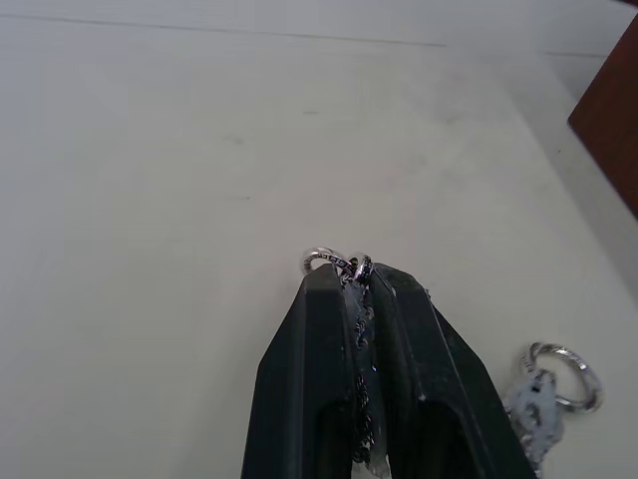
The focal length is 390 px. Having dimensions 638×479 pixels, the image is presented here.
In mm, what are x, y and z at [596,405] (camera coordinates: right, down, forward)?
(72, 43, 101)

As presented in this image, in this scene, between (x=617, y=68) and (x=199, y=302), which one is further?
(x=617, y=68)

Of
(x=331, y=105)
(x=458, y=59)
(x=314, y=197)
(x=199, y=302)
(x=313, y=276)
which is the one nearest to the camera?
(x=313, y=276)

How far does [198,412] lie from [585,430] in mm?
96

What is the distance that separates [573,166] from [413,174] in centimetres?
7.2

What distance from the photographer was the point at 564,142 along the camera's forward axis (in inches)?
6.88

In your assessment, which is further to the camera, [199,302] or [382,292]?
[199,302]

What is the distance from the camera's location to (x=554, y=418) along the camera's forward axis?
96 millimetres

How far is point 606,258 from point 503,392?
2.71 inches

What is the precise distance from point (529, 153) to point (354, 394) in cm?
15.1

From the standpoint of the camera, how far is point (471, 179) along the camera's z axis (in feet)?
0.507

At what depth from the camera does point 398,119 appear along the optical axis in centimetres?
17.6

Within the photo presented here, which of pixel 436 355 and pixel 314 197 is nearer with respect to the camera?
pixel 436 355

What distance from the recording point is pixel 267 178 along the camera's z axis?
147 mm

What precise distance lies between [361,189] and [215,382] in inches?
3.30

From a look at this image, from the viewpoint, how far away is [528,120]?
0.183 meters

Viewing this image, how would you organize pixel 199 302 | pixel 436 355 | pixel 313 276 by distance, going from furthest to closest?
pixel 199 302
pixel 313 276
pixel 436 355

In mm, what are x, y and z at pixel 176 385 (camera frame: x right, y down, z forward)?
(-35, 37, 98)

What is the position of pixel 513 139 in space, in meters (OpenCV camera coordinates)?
(0.086, -0.044, 0.173)

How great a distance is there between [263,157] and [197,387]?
3.53 inches

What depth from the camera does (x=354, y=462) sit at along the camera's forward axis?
0.074 meters

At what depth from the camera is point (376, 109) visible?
0.180 m

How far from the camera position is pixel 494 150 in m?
0.167
